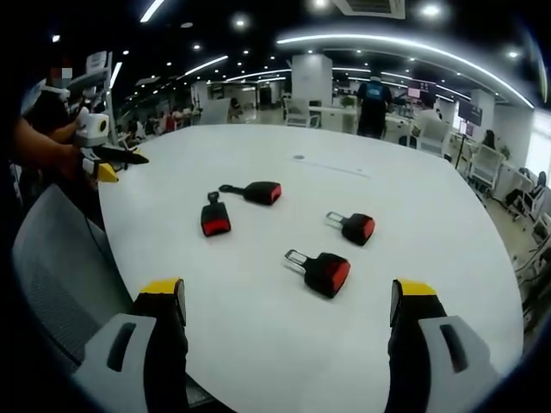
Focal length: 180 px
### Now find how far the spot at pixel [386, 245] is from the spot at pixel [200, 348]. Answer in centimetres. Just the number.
31.0

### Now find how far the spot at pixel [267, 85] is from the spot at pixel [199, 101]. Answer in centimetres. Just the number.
238.7

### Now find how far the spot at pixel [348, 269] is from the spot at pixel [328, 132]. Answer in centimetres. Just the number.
100.3

